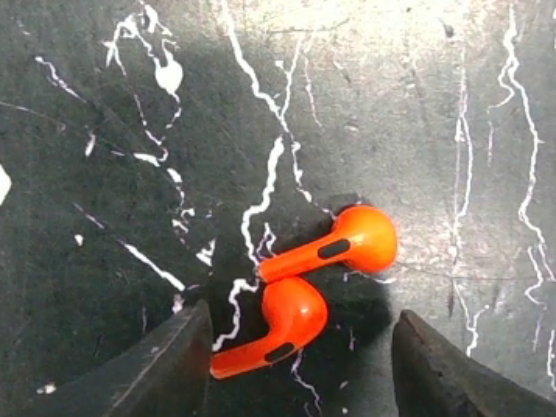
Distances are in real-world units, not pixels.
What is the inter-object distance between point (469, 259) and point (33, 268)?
0.348 ft

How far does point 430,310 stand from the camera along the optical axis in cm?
15.5

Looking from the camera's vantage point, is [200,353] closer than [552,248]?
Yes

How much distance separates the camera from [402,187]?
148 mm

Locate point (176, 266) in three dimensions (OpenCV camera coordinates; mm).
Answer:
(-24, 14, 147)

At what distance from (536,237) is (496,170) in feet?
0.07

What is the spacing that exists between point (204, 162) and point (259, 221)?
0.74 inches

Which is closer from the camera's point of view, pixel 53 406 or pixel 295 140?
pixel 53 406

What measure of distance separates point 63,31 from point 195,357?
0.07m

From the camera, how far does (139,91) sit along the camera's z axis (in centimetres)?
13.8

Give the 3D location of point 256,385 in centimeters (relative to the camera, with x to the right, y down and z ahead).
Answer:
(-0.6, 4.5, 15.5)

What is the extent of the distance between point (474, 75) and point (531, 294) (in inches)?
2.33

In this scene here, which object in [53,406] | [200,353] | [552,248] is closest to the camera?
[53,406]

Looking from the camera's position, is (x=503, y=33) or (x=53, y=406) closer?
(x=53, y=406)

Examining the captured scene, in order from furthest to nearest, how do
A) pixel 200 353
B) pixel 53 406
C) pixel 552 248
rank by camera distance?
1. pixel 552 248
2. pixel 200 353
3. pixel 53 406

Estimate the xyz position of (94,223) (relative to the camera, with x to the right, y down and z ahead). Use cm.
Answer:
(-4.2, 0.4, 14.3)

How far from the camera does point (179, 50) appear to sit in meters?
0.14

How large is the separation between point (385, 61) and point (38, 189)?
8.4cm

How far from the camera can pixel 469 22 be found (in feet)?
0.46

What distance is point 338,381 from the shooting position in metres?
0.16

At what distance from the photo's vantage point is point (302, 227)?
0.484 feet

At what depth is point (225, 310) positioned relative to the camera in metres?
0.15

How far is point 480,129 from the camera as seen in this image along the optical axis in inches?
5.76
